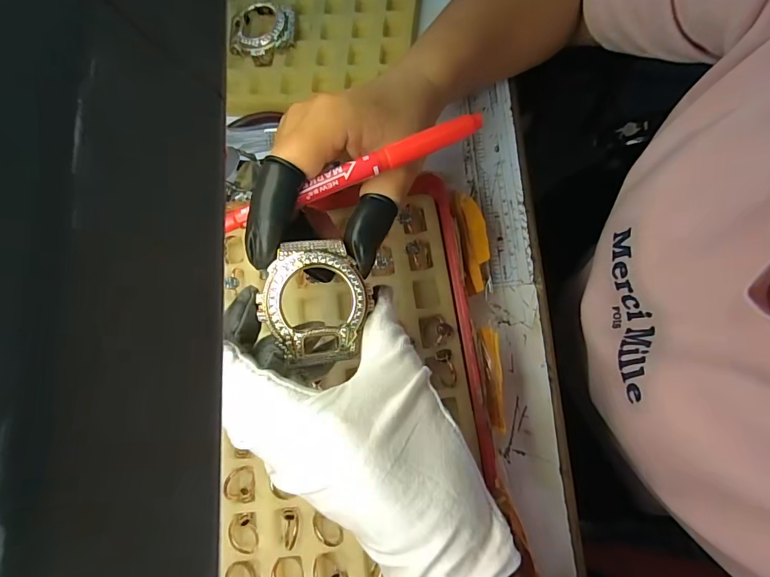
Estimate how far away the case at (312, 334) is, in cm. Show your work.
Opposite edges: (311, 241), (311, 366)
Actual size: about 5.4 cm
Size in the image = 366 - 241 = 125 px
Focal length: about 430 px
Depth = focal length * actual size / size in the image = 430 * 5.4 / 125 = 18.6 cm
